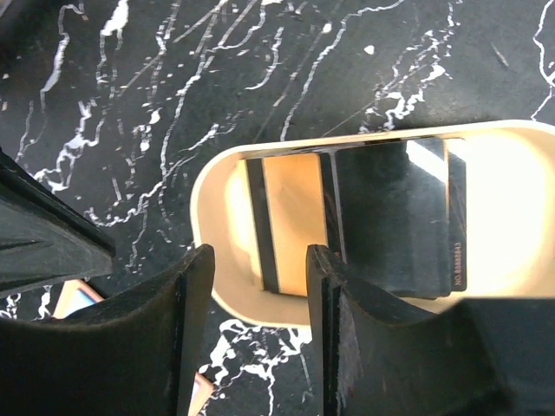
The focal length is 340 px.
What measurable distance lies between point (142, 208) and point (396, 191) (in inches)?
7.19

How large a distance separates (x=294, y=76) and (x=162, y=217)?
0.138 meters

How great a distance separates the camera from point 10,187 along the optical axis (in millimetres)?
159

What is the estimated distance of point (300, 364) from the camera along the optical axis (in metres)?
0.245

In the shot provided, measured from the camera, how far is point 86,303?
0.290 m

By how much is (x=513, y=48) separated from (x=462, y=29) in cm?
2.6

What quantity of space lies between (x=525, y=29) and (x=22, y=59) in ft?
1.088

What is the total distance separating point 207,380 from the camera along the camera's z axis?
27.5 cm

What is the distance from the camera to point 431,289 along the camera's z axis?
0.183 m

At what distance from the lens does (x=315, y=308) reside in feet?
0.439

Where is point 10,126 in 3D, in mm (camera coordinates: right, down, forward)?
(-222, -71, 280)

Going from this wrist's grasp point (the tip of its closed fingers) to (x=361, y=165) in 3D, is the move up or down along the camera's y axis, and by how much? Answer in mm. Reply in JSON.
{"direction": "up", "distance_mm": 41}

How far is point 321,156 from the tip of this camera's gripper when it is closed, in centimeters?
6.4

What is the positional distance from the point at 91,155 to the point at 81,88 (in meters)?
0.049

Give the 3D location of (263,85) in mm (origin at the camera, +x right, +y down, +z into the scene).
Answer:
(-9, -76, 206)

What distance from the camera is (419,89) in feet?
0.594

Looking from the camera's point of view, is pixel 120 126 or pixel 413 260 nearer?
pixel 413 260

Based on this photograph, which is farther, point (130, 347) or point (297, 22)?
point (297, 22)

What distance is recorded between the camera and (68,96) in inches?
10.01

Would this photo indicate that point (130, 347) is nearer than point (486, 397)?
No

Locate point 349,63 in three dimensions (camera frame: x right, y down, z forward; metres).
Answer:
(0.039, -0.082, 0.189)

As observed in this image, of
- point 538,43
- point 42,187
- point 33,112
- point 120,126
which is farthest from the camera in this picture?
point 33,112

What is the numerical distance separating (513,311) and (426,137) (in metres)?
0.147

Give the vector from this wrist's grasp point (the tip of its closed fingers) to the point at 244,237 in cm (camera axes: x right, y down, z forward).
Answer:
(-1.4, 0.0, 7.0)

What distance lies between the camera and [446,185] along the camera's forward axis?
0.555 ft

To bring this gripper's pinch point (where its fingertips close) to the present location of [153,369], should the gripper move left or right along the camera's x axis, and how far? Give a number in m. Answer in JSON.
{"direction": "left", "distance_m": 0.019}

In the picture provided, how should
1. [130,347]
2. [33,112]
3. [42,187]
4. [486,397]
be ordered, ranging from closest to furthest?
[486,397]
[130,347]
[42,187]
[33,112]
